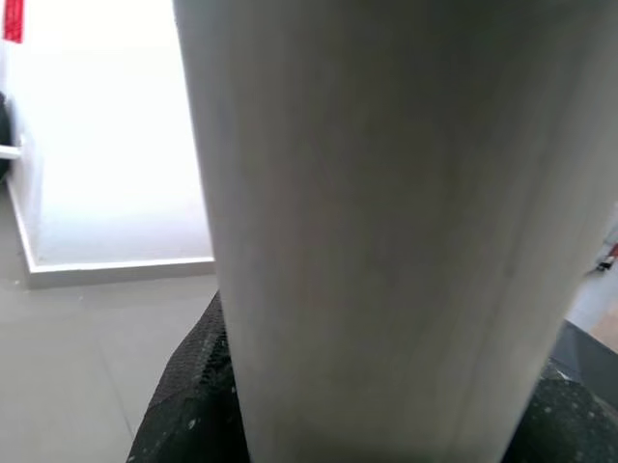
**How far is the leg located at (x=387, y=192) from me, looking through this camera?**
Approx. 5 cm.

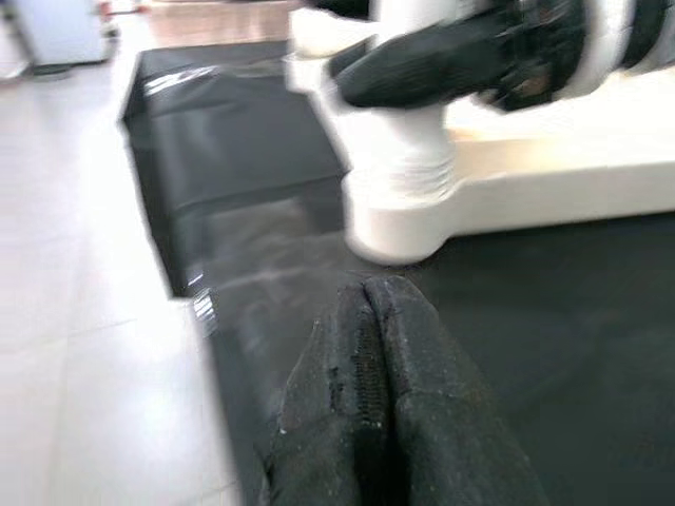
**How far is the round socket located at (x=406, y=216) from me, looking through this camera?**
Approx. 22 cm.

